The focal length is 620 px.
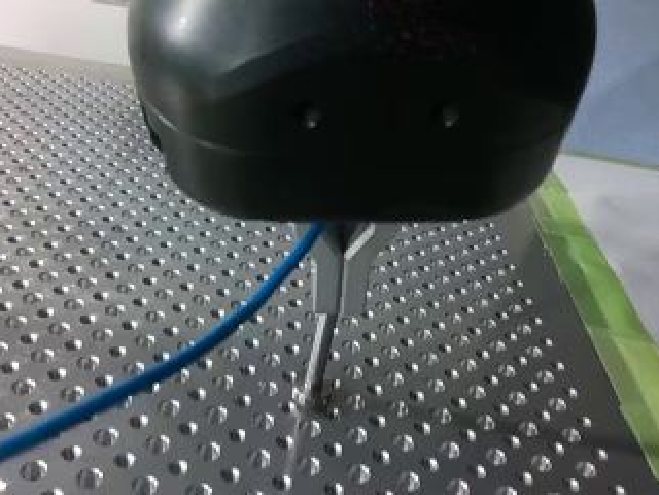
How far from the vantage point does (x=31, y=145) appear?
0.451 meters

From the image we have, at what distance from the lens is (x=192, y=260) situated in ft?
1.171

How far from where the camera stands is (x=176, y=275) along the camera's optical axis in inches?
13.57

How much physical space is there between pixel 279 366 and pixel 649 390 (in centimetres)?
19.3

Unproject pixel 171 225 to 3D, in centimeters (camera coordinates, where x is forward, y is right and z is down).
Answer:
(38.8, -9.9, -1.4)

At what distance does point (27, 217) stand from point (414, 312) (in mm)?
235

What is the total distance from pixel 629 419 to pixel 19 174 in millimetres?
388

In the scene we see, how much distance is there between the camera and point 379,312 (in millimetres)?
348

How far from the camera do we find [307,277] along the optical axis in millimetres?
368

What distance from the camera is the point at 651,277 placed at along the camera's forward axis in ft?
1.494

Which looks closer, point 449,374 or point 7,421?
point 7,421

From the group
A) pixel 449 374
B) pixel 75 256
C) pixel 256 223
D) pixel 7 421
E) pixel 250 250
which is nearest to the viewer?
pixel 7 421

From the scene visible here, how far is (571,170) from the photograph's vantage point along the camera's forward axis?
0.630 metres

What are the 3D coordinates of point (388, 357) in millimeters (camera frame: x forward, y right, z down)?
(314, 29, 55)

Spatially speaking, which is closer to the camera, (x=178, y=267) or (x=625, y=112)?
(x=178, y=267)

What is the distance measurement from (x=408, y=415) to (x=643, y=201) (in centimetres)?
41.4

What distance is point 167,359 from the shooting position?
11.01 inches

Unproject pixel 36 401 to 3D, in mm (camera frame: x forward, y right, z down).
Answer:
(246, -119, 62)

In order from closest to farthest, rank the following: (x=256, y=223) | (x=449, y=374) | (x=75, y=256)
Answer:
(x=449, y=374) → (x=75, y=256) → (x=256, y=223)

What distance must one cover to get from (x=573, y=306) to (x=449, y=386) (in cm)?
13.2

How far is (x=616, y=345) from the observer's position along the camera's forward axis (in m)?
0.363

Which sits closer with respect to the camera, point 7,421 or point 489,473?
point 7,421
